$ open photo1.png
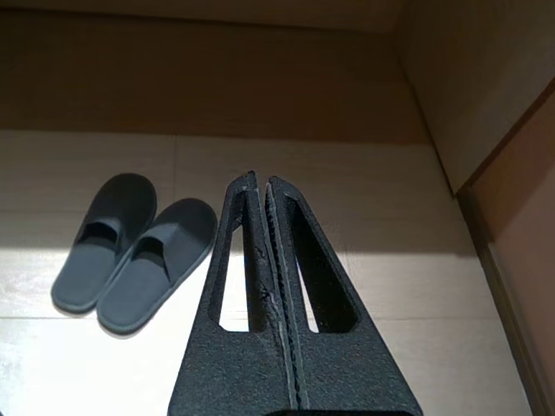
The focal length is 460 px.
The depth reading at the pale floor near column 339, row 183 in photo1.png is 94.2 centimetres.
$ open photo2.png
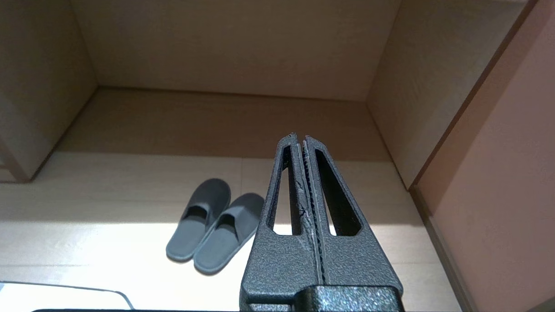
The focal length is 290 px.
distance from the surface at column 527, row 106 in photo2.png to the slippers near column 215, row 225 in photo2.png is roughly 77.3 centimetres
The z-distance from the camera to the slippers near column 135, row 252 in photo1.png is 74.9 centimetres.
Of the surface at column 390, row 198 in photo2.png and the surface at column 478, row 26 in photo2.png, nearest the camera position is the surface at column 478, row 26 in photo2.png.
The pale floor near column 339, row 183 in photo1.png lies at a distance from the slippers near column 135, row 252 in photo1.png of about 42.4 centimetres.
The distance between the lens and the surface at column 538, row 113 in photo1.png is 77.4 centimetres.
